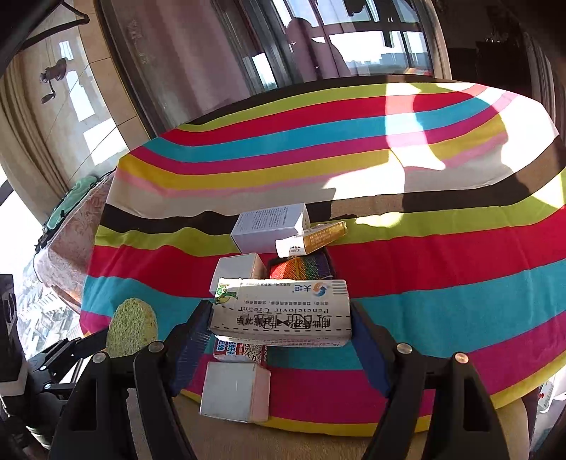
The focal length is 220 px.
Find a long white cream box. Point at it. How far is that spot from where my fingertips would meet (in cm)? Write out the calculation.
Where the fingertips would meet: at (280, 304), depth ≈ 12.9 cm
Long white cream box: at (283, 311), depth ≈ 10.3 cm
Forward = object depth - fingertip depth = 10.3 - 12.9 = -2.6 cm
Right of the fingertips ≈ 0.1 cm
Down from the fingertips ≈ -0.4 cm
Distance = √(forward² + right² + down²) = √((-2.6)² + 0.1² + (-0.4)²) = 2.6 cm
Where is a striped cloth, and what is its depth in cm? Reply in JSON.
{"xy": [424, 247], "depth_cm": 18.3}
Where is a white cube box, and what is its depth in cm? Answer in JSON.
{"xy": [235, 391], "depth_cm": 11.6}
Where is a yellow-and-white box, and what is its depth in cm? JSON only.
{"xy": [311, 241], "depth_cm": 17.9}
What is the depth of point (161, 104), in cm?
60.1
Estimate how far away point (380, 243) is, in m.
0.207
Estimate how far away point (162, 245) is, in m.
0.284
